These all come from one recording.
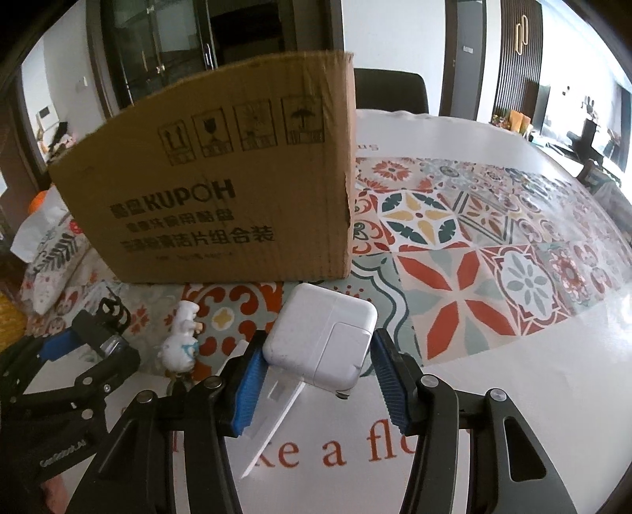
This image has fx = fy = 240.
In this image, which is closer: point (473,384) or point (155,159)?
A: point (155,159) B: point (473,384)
A

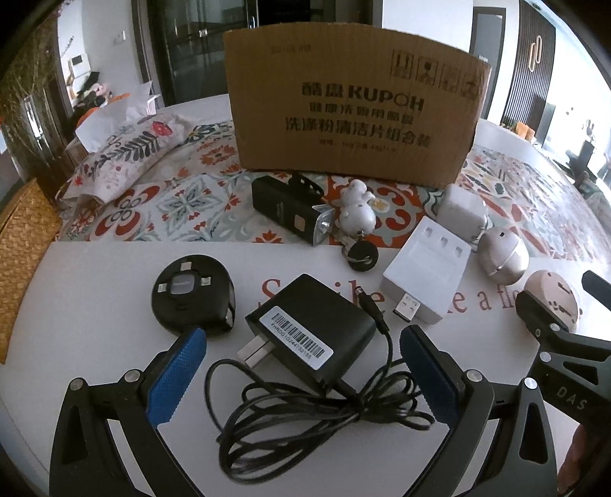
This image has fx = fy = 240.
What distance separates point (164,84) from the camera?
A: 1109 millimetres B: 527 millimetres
A

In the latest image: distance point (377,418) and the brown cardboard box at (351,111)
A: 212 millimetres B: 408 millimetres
A

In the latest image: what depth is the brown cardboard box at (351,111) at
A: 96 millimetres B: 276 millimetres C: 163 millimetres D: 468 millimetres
C

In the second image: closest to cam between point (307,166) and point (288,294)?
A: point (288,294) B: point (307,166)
A

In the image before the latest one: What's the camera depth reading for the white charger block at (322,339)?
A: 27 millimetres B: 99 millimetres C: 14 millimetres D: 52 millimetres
B

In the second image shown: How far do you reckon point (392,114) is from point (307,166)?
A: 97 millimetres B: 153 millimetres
A

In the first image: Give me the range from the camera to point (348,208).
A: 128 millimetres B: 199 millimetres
A

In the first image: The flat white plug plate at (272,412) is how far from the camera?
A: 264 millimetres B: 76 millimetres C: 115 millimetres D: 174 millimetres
C

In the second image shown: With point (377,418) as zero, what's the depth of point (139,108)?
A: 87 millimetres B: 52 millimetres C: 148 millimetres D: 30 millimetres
C

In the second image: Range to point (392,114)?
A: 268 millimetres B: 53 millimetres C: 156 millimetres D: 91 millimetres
C

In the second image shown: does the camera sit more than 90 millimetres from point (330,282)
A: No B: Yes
B

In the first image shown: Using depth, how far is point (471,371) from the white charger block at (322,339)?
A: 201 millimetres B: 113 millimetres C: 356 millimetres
B

